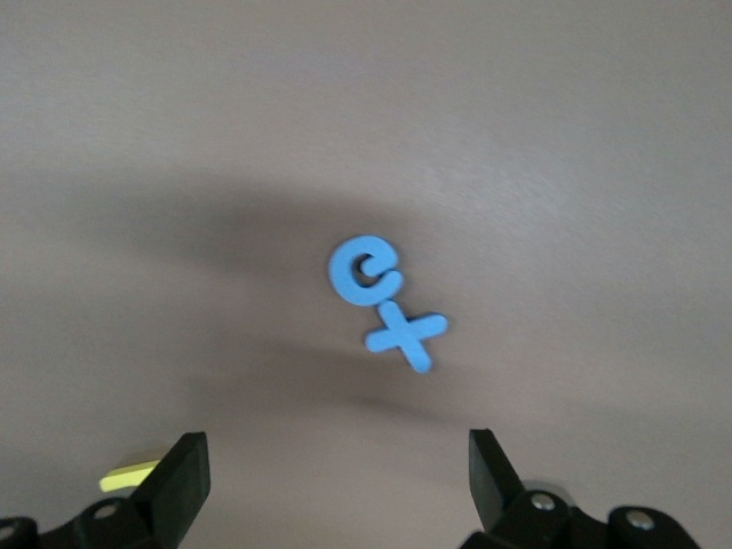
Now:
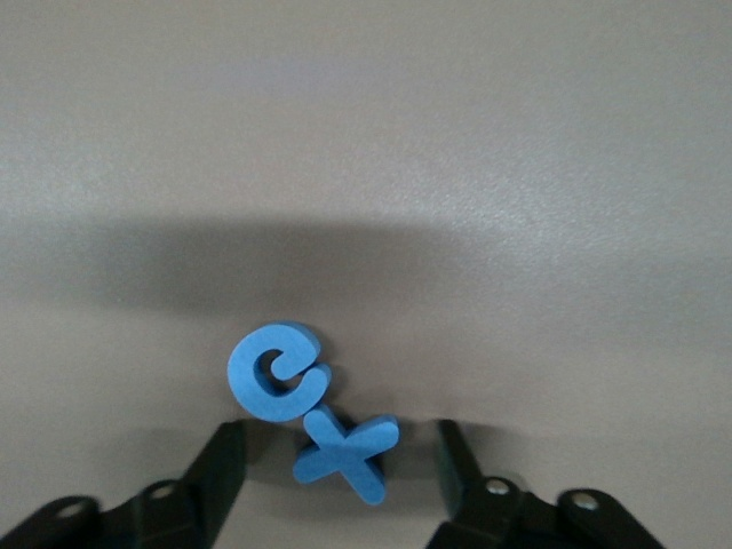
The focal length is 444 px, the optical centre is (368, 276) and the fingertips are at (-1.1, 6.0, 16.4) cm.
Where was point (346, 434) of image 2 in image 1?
[408, 321]
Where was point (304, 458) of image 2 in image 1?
[375, 334]
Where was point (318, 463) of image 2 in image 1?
[385, 338]
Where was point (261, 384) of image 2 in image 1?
[352, 278]
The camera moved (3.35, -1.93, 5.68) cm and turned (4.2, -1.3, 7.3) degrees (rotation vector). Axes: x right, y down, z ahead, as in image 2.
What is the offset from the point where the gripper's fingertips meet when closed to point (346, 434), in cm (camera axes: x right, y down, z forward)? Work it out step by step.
In image 1: (408, 321)
Lens distortion: small
Corrected for the turn = (408, 321) rotated by (-4.2, 1.3, -7.3) degrees = (426, 348)
Disparity in y = 348 − 434 = -86 px
Pixels from centre = 348 − 276 = 72 px
Depth = (focal length × move down − pixels from centre × move ahead) ÷ disparity = (444 × (-1.93) − 72 × 5.68) ÷ (-86) = (-856.92 − 408.96) ÷ (-86) = -1265.88 ÷ (-86) = 14.7 cm
Right of the camera = (x − centre x) × depth ÷ focal length = (346 − 368) × 14.7 ÷ 444 = -0.7 cm
Down from the camera = (y − centre y) × depth ÷ focal length = (434 − 276) × 14.7 ÷ 444 = 5.2 cm
From the fingertips = (right, down, depth) − fingertips = (-0.7, 5.2, 14.7) − (-1.1, 6.0, 16.4) = (0.4, -0.8, -1.7) cm
Would closing now pinch that exact spot? yes
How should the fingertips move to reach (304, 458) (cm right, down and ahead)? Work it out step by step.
In image 1: (375, 334)
Lens distortion: small
Corrected for the turn = (375, 334) rotated by (-4.2, 1.3, -7.3) degrees = (395, 365)
Disparity in y = 365 − 458 = -93 px
Pixels from centre = 365 − 276 = 89 px
Depth = (focal length × move down − pixels from centre × move ahead) ÷ disparity = (444 × (-1.93) − 89 × 5.68) ÷ (-93) = (-856.92 − 505.52) ÷ (-93) = -1362.44 ÷ (-93) = 14.6 cm
Right of the camera = (x − centre x) × depth ÷ focal length = (304 − 368) × 14.6 ÷ 444 = -2.1 cm
Down from the camera = (y − centre y) × depth ÷ focal length = (458 − 276) × 14.6 ÷ 444 = 6.0 cm
From the fingertips = (right, down, depth) − fingertips = (-2.1, 6.0, 14.6) − (-1.1, 6.0, 16.4) = (-1.0, 0.0, -1.8) cm
Would closing now pinch that exact spot? yes
